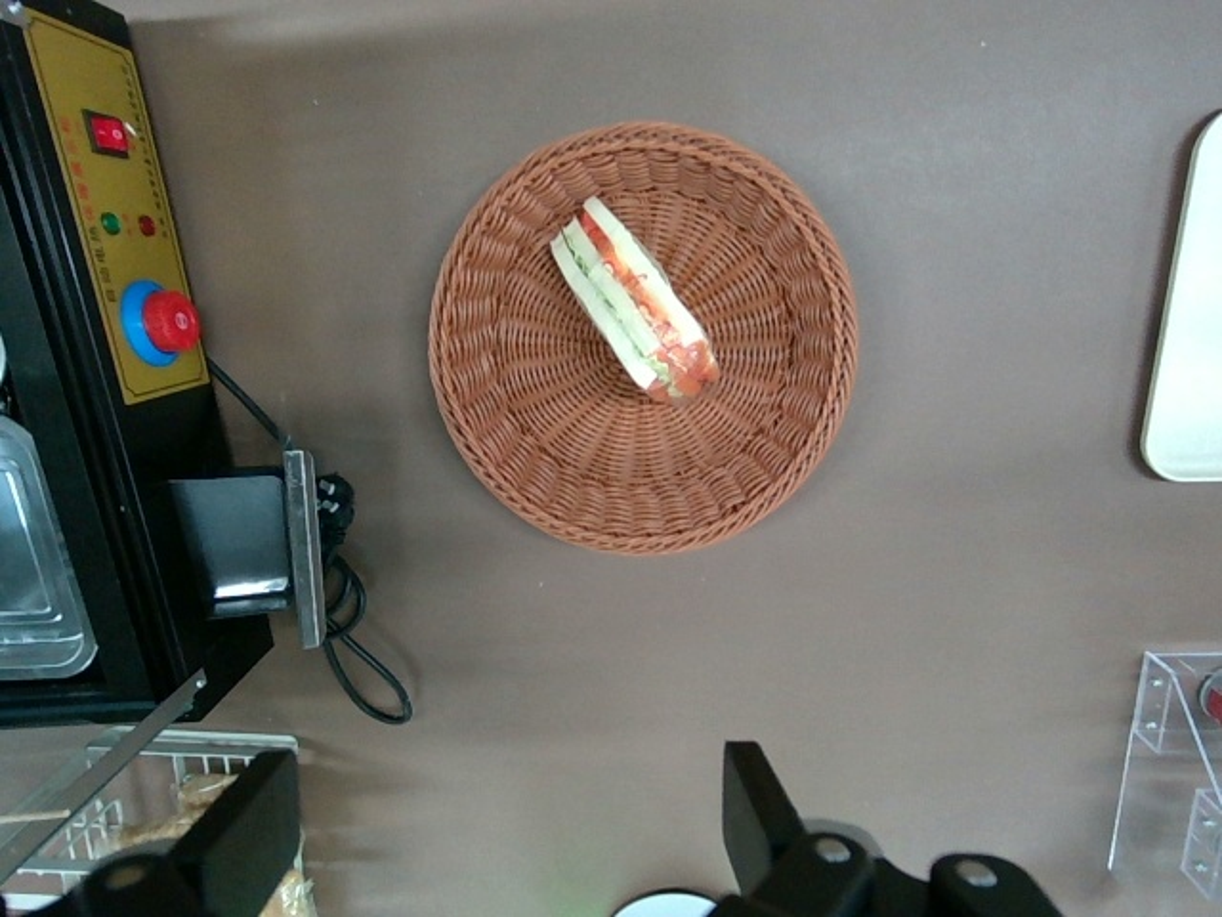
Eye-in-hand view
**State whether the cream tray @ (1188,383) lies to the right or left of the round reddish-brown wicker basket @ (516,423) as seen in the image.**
right

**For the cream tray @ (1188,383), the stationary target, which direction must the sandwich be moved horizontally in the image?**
right

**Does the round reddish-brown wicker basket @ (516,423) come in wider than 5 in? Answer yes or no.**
Yes

